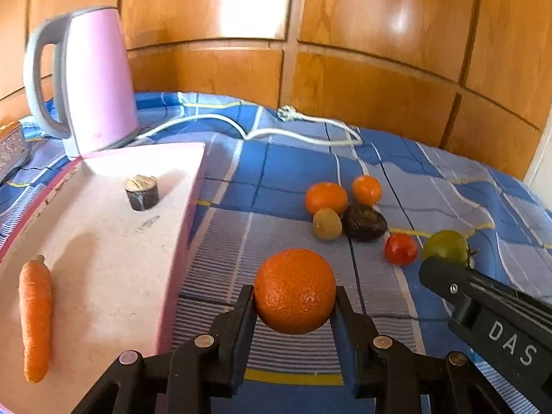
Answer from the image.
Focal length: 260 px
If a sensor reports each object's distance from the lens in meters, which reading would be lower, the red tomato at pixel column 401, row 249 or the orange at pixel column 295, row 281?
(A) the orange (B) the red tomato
(A)
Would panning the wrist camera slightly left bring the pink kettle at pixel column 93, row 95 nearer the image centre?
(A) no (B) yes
(B)
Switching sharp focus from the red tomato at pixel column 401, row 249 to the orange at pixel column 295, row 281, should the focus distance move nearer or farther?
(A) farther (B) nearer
(B)
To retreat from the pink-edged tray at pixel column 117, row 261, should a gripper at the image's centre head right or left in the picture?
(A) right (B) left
(A)
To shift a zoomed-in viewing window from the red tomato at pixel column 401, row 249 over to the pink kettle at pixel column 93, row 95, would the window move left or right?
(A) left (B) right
(A)
